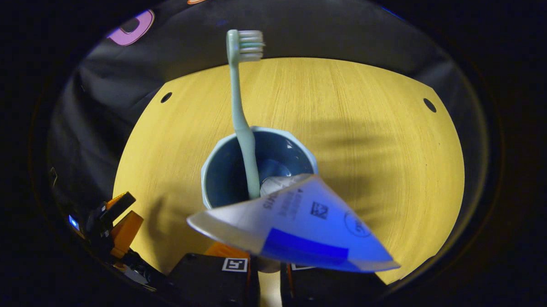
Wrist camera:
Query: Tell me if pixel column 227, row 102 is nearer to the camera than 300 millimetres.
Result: yes
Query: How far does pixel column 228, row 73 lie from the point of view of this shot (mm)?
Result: 292
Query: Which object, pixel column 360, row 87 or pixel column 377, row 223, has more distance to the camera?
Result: pixel column 360, row 87
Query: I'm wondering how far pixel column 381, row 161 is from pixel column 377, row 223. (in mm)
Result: 94
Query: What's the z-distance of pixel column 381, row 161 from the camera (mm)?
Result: 161
